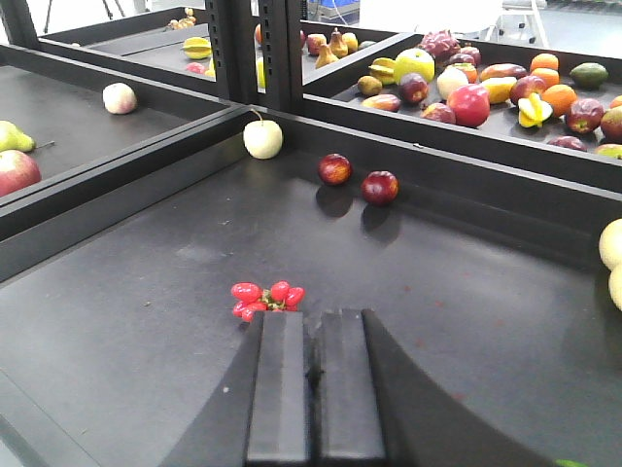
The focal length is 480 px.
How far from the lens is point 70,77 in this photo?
1.448 metres

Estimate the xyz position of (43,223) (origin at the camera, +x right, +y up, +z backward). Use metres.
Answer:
(-0.394, -0.008, -0.723)

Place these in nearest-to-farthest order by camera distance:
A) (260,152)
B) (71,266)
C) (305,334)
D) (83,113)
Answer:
(305,334) → (71,266) → (260,152) → (83,113)

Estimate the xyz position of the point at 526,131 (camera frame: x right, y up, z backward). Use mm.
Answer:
(483, 191, -1076)

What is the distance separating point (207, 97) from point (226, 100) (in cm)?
4.8

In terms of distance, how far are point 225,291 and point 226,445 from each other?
592mm

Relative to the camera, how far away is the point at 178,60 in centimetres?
164.3

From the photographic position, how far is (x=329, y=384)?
0.091 m

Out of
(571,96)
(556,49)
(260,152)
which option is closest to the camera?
(260,152)

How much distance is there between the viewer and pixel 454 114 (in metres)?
1.019

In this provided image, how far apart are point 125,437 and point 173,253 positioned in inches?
11.84

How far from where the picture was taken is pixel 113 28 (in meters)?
1.951

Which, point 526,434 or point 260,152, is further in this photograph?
point 260,152

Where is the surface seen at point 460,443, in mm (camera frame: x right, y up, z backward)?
(22, -33, -70)

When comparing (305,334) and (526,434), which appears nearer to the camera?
(305,334)

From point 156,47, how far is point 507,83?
1.256 meters

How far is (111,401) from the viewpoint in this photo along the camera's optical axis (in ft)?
1.678

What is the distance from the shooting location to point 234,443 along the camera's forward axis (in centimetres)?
7.5

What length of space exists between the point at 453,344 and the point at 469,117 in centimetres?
63.4

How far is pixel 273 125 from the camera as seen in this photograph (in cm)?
98.5

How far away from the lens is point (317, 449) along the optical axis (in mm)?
79

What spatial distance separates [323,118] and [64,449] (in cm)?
84.3
